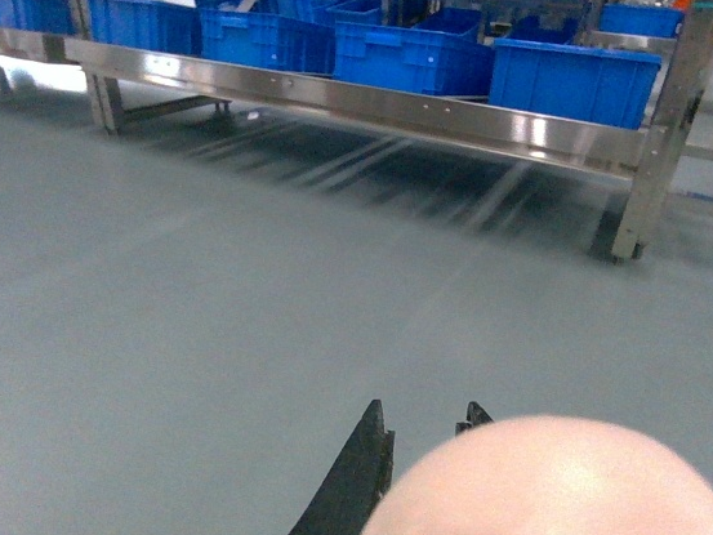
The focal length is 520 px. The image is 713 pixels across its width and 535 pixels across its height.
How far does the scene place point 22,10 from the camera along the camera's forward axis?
6.466ft

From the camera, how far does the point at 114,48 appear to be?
5.788ft

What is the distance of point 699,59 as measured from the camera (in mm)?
1088

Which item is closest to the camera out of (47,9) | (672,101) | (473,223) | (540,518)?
(540,518)

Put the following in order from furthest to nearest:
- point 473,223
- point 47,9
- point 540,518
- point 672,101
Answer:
point 47,9 → point 473,223 → point 672,101 → point 540,518

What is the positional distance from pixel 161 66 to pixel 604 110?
131.6 centimetres

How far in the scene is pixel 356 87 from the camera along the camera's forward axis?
137.4 centimetres

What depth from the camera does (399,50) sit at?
1.352 meters

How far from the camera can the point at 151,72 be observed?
1730 mm

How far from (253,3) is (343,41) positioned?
2.399 feet

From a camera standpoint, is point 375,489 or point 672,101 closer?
point 375,489

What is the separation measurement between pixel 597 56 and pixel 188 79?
117.8cm

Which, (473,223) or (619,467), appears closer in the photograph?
(619,467)

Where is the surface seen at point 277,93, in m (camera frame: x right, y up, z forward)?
(-0.221, 0.490, 1.506)

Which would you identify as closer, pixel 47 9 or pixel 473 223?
pixel 473 223

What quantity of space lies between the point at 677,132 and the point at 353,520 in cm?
136.7

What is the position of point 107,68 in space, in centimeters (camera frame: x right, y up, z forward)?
(-83.6, 66.8, 182.1)

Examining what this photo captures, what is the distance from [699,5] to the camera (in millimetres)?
1041

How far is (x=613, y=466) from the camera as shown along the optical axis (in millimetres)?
72

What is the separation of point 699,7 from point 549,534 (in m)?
1.318

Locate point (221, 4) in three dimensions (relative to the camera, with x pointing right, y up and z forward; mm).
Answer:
(-527, 1028, 2104)

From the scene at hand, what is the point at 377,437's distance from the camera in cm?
8.9

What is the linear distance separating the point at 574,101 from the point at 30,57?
1924 millimetres
